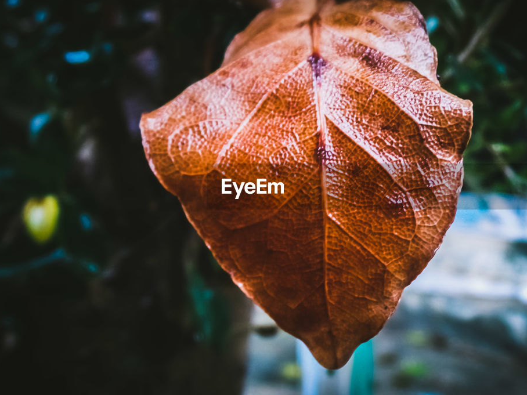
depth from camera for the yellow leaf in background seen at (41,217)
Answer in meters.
about 0.340 meters

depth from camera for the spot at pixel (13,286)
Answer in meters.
about 0.466 meters

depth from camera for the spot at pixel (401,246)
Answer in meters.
about 0.154 meters

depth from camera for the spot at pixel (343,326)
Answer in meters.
about 0.153 meters

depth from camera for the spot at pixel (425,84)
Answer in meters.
about 0.161 meters

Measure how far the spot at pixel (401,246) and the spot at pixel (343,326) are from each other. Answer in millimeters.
about 33 millimeters

